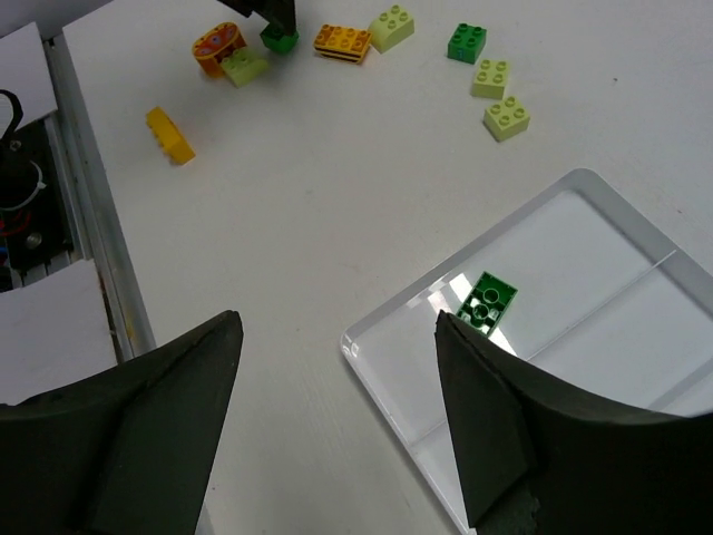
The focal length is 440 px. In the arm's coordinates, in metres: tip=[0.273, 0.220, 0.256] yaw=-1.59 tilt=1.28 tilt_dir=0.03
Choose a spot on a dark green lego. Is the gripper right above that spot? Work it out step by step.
Dark green lego: pixel (491, 295)
Spot straight below the gripper: (394, 401)
Gap right in the picture ≈ 0.085 m
Gap up in the picture ≈ 0.084 m
Picture right, in the arm's axes = (cos(yaw), sin(yaw)) = (cos(-1.59), sin(-1.59)) = (-0.019, -1.000)
Picture up, in the arm's axes = (-sin(yaw), cos(yaw)) = (1.000, -0.019)
Move = gap right × picture right + gap up × picture up = 0.085 × (-0.019, -1.000) + 0.084 × (1.000, -0.019) = (0.082, -0.087) m
Goal = tip + move = (0.273, 0.220) + (0.082, -0.087) = (0.355, 0.133) m
Distance to move = √(0.082² + (-0.087)²) = 0.120 m
Lined up (within 0.02 m)? 0.120 ≥ 0.02, so no
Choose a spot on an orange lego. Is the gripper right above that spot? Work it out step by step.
Orange lego: pixel (340, 44)
Spot straight below the gripper: (394, 401)
Gap right in the picture ≈ -0.050 m
Gap up in the picture ≈ 0.385 m
Picture right, in the arm's axes = (cos(yaw), sin(yaw)) = (cos(-1.59), sin(-1.59)) = (-0.019, -1.000)
Picture up, in the arm's axes = (-sin(yaw), cos(yaw)) = (1.000, -0.019)
Move = gap right × picture right + gap up × picture up = -0.050 × (-0.019, -1.000) + 0.385 × (1.000, -0.019) = (0.386, 0.043) m
Goal = tip + move = (0.273, 0.220) + (0.386, 0.043) = (0.659, 0.263) m
Distance to move = √(0.386² + 0.043²) = 0.388 m
Lined up (within 0.02 m)? 0.388 ≥ 0.02, so no
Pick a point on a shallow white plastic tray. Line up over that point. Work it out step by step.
Shallow white plastic tray: pixel (609, 311)
Spot straight below the gripper: (394, 401)
Gap right in the picture ≈ 0.182 m
Gap up in the picture ≈ 0.070 m
Picture right, in the arm's axes = (cos(yaw), sin(yaw)) = (cos(-1.59), sin(-1.59)) = (-0.019, -1.000)
Picture up, in the arm's axes = (-sin(yaw), cos(yaw)) = (1.000, -0.019)
Move = gap right × picture right + gap up × picture up = 0.182 × (-0.019, -1.000) + 0.070 × (1.000, -0.019) = (0.067, -0.183) m
Goal = tip + move = (0.273, 0.220) + (0.067, -0.183) = (0.340, 0.037) m
Distance to move = √(0.067² + (-0.183)²) = 0.195 m
Lined up before the move (within 0.02 m)? 0.195 ≥ 0.02, so no
